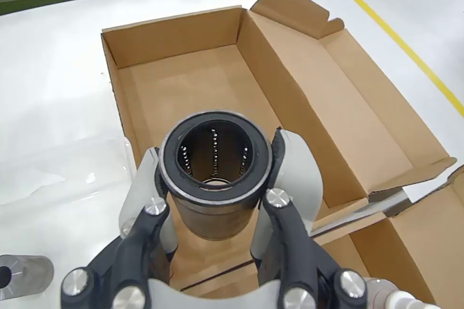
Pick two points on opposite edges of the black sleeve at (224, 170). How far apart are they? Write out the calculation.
Real span ≈ 5.1 cm
Endpoints: (171, 194), (271, 150)
Span in pixels = √((271 − 171)² + (194 − 150)²) = 109 px
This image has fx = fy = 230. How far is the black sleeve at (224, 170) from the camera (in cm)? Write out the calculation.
Depth = focal length × real span / span in pixels = 230 × 5.1 / 109 = 10.8 cm
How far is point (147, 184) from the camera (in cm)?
10.1
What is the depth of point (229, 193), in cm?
10.0
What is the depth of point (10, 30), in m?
0.370
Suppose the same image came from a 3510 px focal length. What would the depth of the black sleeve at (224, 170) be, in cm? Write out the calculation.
Depth = focal length × real span / span in pixels = 3510 × 5.1 / 109 = 164.2 cm
